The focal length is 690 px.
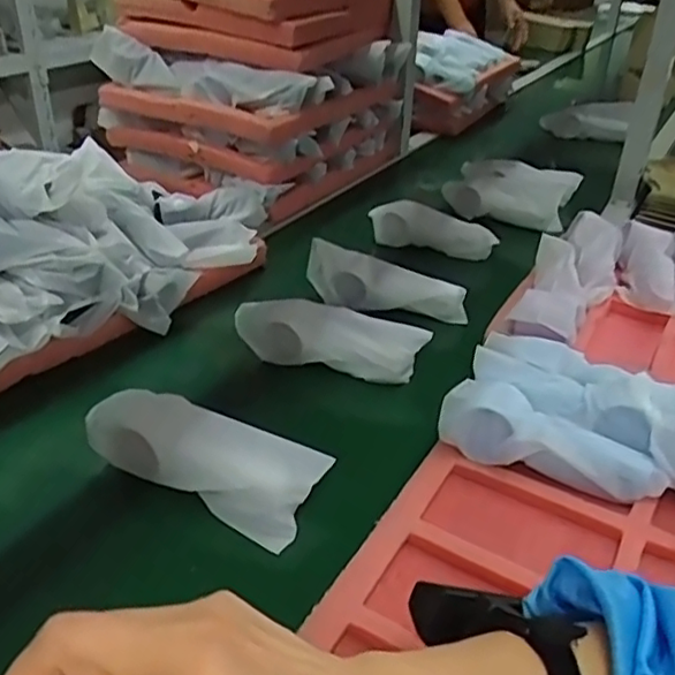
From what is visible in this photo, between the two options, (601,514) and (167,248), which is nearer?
(601,514)

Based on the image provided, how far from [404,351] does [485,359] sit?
0.100 metres

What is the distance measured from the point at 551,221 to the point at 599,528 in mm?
630

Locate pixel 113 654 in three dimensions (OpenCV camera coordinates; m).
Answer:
(-0.074, 0.105, 0.229)

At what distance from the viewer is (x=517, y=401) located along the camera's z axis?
0.580 meters

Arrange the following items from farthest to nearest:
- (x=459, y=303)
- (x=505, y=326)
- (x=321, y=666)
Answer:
(x=459, y=303)
(x=505, y=326)
(x=321, y=666)

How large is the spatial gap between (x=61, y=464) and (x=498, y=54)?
120.7cm

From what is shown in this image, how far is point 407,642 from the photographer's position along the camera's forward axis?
43.1 centimetres

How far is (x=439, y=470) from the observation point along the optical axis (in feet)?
1.942

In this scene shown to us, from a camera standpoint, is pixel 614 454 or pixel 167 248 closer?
pixel 614 454

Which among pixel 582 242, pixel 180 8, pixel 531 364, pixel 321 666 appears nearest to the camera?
pixel 321 666

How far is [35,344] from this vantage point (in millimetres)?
668

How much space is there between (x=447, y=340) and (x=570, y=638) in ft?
1.758

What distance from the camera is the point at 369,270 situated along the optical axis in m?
0.825

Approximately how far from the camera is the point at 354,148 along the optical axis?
3.834 feet

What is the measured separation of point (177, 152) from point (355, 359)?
56.0 cm

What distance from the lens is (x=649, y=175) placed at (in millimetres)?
1164

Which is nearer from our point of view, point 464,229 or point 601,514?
point 601,514

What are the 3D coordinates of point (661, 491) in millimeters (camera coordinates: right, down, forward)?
(257, 122, 546)

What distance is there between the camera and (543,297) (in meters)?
0.710

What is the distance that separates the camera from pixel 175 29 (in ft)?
3.535

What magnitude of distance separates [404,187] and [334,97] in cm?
36.0

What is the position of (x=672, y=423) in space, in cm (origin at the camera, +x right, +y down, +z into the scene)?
(27.2, 7.0, 56.1)
